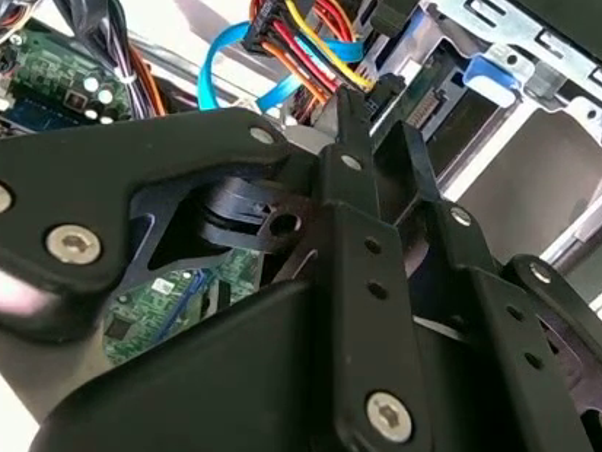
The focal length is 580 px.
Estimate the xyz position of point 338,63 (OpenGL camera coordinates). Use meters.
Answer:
(0.012, 0.051, -0.177)

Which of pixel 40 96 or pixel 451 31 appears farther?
pixel 40 96

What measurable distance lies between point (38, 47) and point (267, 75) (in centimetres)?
12.5

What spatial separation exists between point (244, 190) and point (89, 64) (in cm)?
24.4

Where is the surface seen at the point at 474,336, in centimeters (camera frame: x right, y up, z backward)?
(2.7, -1.7, -9.2)

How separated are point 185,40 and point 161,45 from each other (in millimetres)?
15

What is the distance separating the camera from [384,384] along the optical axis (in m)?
0.069

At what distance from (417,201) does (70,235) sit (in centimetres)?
7.9

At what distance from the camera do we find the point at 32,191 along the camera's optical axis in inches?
2.92

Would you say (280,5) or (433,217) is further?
(280,5)

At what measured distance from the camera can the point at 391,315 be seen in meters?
0.080

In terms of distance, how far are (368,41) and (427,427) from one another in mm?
199

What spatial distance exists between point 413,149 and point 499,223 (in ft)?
0.477

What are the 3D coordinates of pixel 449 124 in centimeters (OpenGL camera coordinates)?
(5.0, 3.4, -19.1)

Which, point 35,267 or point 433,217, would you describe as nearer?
point 35,267

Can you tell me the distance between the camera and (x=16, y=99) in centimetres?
31.5

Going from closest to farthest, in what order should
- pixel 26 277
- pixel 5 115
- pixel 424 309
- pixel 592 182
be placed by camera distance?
1. pixel 26 277
2. pixel 424 309
3. pixel 592 182
4. pixel 5 115

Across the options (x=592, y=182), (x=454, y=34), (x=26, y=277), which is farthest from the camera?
(x=592, y=182)

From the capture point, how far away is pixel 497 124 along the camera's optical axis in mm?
192

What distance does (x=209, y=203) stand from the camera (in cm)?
10.7

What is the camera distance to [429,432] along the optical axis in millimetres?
66

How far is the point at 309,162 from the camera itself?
12.1cm

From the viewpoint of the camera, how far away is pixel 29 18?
30.7 centimetres
